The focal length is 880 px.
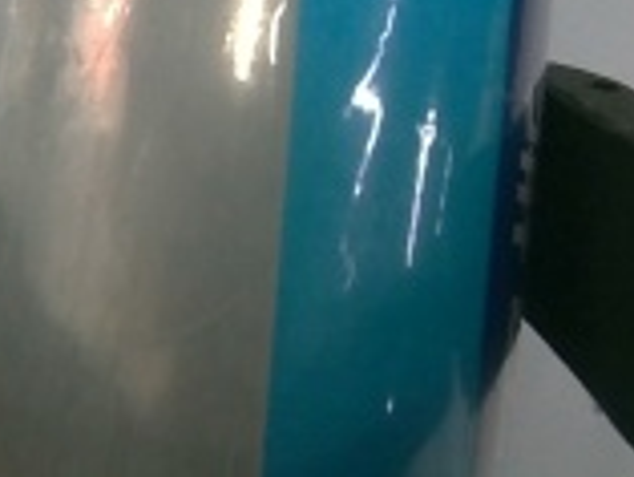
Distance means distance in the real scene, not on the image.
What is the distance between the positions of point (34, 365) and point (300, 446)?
0.02 meters

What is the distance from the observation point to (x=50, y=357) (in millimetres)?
73

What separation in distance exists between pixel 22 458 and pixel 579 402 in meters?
0.09

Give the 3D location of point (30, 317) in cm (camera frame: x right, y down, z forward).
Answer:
(-2.5, 0.7, 7.3)

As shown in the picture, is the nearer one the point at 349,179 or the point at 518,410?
the point at 349,179

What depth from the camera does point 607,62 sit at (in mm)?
138

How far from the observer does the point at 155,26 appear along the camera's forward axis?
7.3 cm

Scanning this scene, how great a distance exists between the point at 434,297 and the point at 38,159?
37 mm

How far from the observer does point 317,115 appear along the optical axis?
0.08m

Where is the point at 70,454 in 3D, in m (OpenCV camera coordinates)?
(-0.021, 0.019, 0.074)

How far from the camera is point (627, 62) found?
0.14 m

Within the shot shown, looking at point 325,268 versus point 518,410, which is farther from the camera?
point 518,410

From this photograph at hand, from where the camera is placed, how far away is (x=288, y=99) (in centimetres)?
7.5

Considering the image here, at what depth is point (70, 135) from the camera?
0.238 feet

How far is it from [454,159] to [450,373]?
0.02m

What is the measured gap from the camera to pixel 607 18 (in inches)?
5.44

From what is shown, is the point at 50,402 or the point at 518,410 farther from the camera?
the point at 518,410

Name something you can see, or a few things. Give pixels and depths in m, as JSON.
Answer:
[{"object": "blue tube", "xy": [248, 200], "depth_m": 0.075}]
